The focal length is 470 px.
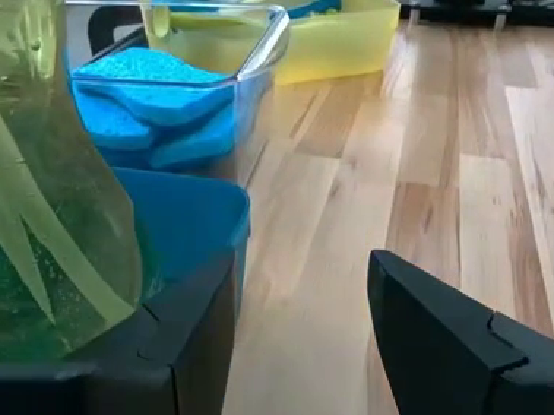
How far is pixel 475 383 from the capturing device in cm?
6.4

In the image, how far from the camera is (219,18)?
0.421 meters

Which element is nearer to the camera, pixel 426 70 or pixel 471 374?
pixel 471 374

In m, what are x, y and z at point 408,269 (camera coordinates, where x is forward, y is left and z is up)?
(0.094, -0.026, -0.012)

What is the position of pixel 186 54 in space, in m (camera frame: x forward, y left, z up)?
(0.436, 0.085, 0.143)

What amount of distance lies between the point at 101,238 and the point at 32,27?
58mm

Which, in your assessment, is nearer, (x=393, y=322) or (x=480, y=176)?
(x=393, y=322)

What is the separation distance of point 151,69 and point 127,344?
12.47 inches

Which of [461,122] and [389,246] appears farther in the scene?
[461,122]

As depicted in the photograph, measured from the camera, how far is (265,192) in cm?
34.4

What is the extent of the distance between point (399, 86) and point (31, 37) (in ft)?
1.386

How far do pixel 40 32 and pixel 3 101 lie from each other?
18 millimetres

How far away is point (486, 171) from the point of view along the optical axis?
0.357 m

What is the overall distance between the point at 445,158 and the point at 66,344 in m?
0.318

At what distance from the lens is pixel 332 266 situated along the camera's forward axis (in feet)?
0.935

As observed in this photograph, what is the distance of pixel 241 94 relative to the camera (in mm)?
291

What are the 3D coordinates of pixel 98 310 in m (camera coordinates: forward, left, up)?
(0.131, 0.049, -0.028)

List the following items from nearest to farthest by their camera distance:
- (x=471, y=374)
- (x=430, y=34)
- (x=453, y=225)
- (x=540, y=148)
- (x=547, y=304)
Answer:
(x=471, y=374) → (x=547, y=304) → (x=453, y=225) → (x=540, y=148) → (x=430, y=34)

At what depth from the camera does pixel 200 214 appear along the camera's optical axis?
246 mm

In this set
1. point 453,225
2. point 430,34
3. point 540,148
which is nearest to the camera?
point 453,225

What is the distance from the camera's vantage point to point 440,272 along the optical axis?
0.279 m

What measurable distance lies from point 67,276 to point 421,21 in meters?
0.633

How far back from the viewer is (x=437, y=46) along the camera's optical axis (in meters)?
0.561
